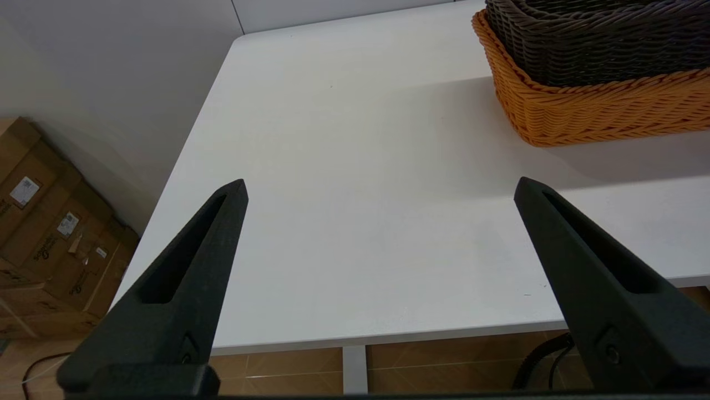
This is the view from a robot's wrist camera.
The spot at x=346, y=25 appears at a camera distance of 63.4 centimeters.
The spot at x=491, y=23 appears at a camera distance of 39.8 centimeters.
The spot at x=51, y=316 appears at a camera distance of 96.6 centimeters.
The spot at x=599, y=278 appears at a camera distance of 8.0 centimeters.
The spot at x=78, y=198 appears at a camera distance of 94.8 centimeters.
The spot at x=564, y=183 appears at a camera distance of 34.7 centimeters.
